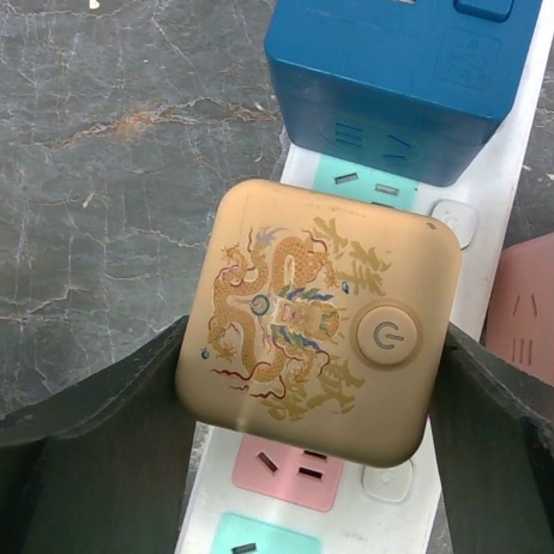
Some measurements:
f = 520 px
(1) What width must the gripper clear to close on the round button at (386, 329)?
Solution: 12 millimeters
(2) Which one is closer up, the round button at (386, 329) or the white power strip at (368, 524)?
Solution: the round button
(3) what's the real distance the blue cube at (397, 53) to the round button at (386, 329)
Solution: 62 millimeters
